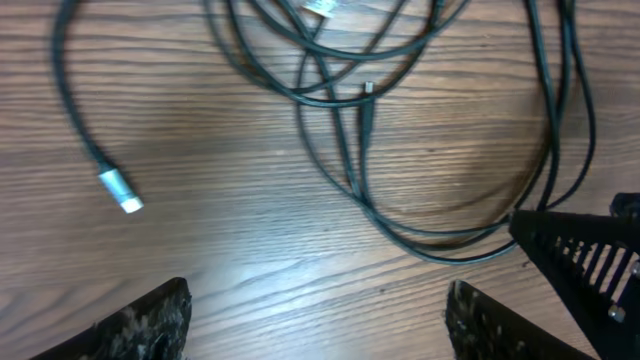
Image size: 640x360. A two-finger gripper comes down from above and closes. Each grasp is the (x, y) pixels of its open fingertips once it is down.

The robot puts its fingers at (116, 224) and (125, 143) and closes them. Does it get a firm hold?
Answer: No

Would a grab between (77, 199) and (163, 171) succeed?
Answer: Yes

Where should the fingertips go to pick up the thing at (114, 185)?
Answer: [[95, 196], [144, 175]]

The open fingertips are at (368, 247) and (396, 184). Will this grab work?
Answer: Yes

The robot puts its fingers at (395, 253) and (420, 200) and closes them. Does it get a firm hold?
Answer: Yes

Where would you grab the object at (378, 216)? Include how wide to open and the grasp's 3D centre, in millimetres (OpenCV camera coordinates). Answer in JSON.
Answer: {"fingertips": [[402, 253], [421, 201]], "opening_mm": 42, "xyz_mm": [66, 34, 237]}

